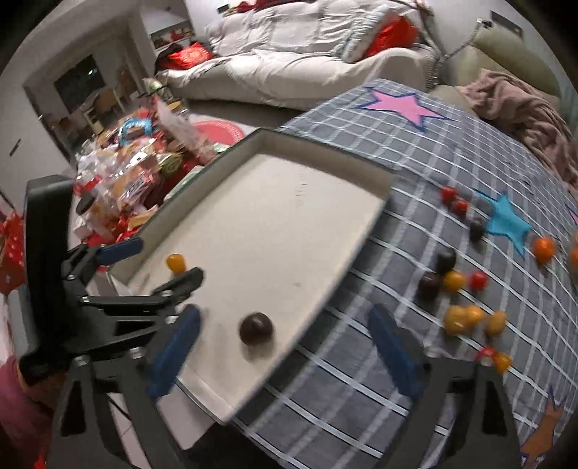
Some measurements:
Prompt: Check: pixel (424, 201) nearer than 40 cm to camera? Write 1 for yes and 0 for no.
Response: 1

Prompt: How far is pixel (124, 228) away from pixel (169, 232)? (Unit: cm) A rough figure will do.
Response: I'd say 35 cm.

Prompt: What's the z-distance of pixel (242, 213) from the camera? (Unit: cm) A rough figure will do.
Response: Roughly 25 cm from the viewpoint.

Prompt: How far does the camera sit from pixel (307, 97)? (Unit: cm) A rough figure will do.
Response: Somewhere near 102 cm.

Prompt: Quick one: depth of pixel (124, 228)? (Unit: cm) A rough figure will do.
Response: It's 47 cm away.

